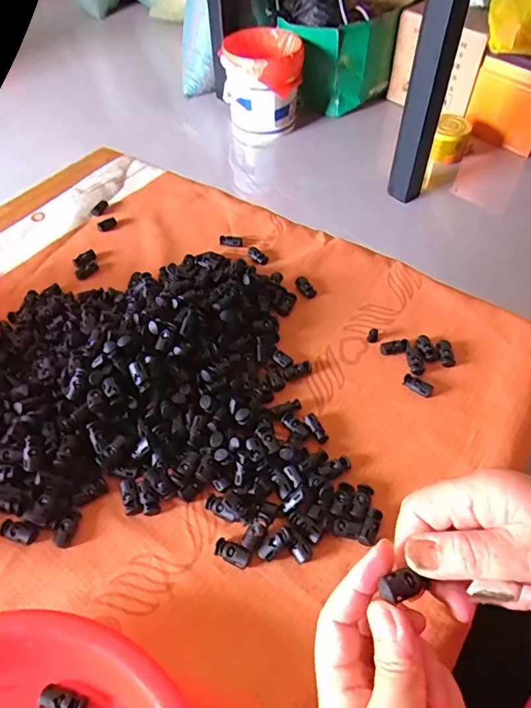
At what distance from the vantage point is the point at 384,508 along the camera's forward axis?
1.252 feet

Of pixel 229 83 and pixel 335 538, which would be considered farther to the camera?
pixel 229 83

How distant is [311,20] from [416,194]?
0.631 m

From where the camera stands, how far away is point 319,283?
1.747ft

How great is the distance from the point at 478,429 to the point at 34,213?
57.5 centimetres

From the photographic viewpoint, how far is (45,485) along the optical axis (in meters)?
0.375

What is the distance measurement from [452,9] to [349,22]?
665mm

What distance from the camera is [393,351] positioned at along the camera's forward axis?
0.469 m

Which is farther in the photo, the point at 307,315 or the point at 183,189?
the point at 183,189

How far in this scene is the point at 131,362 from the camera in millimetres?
417

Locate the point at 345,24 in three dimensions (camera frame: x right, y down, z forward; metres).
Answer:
(0.256, -1.054, 1.544)

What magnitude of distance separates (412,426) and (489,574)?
19.5cm

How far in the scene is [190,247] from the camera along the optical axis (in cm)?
57.8

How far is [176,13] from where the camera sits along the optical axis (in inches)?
81.97

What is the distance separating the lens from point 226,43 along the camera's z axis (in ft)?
5.062

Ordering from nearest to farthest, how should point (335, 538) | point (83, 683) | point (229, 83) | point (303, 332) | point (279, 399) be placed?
point (83, 683) → point (335, 538) → point (279, 399) → point (303, 332) → point (229, 83)

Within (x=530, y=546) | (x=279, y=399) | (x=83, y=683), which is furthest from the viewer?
(x=279, y=399)

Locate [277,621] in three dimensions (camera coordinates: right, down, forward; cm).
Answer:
(0.8, 18.0, 32.7)

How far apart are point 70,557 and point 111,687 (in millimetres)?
101

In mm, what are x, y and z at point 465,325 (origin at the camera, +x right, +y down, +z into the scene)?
(205, -29, 496)

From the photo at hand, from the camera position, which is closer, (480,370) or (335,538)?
(335,538)

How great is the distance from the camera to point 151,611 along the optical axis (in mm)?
337

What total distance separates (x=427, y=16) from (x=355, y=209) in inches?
21.00
